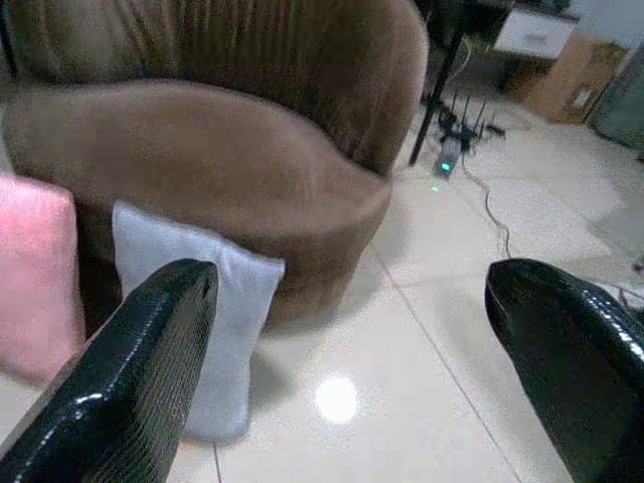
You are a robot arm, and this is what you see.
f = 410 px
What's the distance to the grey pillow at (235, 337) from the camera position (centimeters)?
63.7 centimetres
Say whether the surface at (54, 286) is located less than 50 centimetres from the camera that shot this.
no
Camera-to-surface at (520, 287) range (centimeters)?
8.6 centimetres
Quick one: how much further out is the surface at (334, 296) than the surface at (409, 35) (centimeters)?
15.3 centimetres
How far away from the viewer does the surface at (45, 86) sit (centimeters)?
90.7 centimetres
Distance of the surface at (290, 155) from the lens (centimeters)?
84.5 centimetres
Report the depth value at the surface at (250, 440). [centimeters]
80.9 centimetres
